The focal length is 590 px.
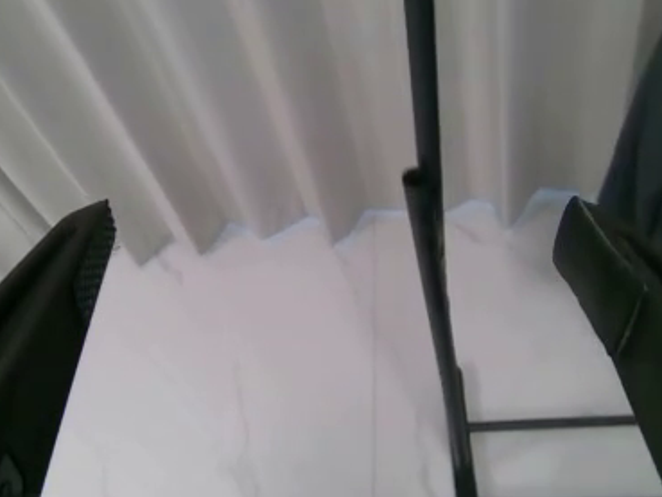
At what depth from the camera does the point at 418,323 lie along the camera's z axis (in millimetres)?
1287

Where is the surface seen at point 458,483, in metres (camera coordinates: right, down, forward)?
(0.221, 0.413, 1.045)

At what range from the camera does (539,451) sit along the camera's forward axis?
1.080 metres

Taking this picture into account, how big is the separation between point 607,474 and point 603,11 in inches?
32.23

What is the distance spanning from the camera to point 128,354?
1398 mm

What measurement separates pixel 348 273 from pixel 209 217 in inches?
15.93

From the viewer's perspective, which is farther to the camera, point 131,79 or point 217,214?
point 217,214

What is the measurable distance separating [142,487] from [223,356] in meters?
0.323

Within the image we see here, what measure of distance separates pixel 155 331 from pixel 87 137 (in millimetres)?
496

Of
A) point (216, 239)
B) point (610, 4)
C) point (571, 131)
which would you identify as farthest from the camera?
point (216, 239)

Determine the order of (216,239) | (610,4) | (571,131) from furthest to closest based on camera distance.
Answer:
(216,239)
(571,131)
(610,4)

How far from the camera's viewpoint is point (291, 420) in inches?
47.77

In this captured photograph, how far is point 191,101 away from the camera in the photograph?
1224mm

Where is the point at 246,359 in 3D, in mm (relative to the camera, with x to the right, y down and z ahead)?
(-194, 254, 1323)

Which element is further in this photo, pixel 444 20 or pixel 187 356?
pixel 187 356

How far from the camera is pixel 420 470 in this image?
1103 millimetres

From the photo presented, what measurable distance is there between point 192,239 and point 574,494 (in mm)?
1014

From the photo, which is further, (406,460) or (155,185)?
(155,185)

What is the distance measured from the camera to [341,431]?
3.863 ft

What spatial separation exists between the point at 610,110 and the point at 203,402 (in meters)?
1.061

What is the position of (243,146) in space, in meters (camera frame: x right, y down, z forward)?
(-0.204, -0.236, 1.321)

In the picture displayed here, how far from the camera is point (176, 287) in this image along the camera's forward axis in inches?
58.86

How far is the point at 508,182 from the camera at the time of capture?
4.362ft
